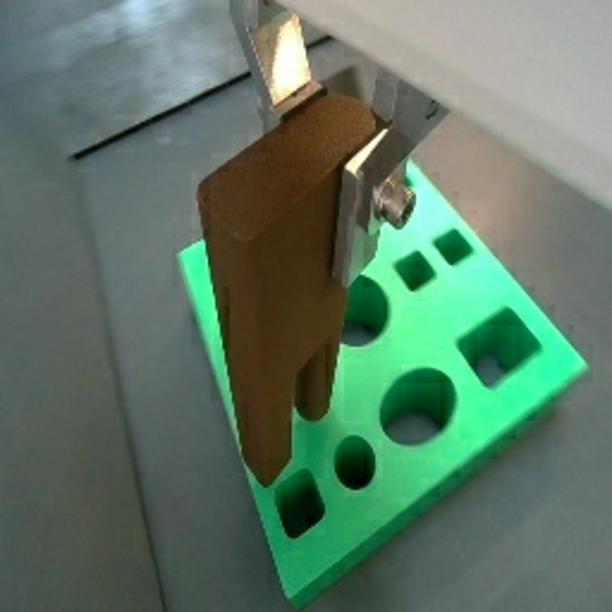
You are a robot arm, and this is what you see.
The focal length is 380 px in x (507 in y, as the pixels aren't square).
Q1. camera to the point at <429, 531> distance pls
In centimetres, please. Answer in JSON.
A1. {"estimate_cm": 26.2}

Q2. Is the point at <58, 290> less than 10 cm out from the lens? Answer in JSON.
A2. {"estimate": false}

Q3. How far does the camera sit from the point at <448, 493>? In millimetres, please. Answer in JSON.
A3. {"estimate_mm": 272}

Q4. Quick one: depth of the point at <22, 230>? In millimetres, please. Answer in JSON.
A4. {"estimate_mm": 361}

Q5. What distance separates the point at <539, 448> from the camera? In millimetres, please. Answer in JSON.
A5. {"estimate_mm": 281}

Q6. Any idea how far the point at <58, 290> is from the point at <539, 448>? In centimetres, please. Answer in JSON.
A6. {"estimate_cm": 42.3}

